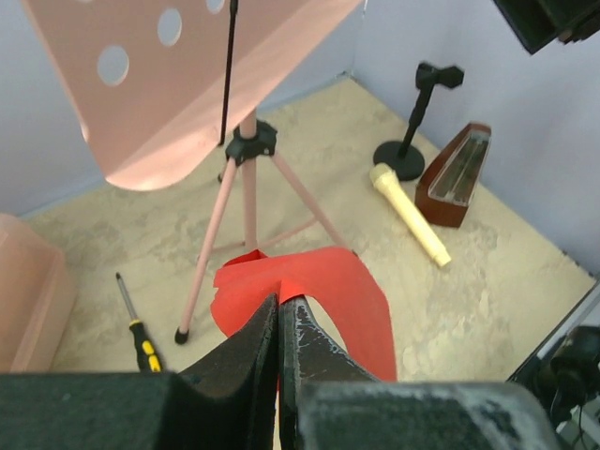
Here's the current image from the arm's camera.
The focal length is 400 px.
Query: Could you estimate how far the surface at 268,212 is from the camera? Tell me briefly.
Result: Around 0.764 m.
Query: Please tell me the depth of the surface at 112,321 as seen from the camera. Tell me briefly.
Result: Somewhere near 0.623 m.
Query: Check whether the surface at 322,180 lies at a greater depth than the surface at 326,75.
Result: No.
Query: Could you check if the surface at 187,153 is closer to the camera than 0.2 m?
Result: No.
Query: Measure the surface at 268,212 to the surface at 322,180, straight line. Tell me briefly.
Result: Best guess: 0.137 m.
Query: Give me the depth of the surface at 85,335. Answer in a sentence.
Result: I'd estimate 0.607 m.
